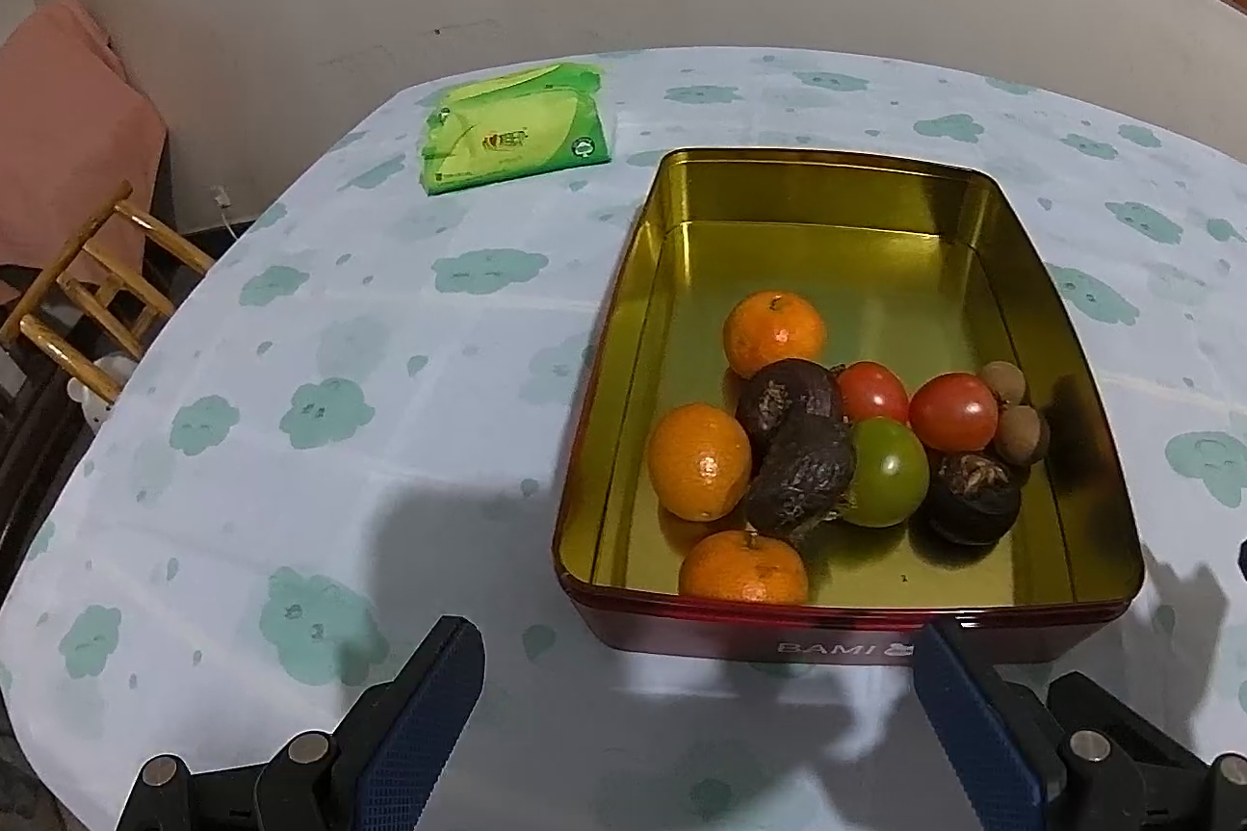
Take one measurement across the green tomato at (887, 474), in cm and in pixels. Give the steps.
Real size ≈ 3.5 cm
Edge pixels: (879, 527), (896, 421)
Size in the image = √((896 − 879)² + (527 − 421)²) = 107 px
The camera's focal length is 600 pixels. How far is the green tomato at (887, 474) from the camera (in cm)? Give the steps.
Distance = focal length × real size / size in the image = 600 × 3.5 / 107 = 19.6 cm
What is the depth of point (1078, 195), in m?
0.339
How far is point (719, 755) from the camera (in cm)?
16.6
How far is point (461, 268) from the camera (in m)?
0.311
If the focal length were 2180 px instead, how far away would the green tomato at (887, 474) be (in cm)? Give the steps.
Distance = focal length × real size / size in the image = 2180 × 3.5 / 107 = 71.3 cm
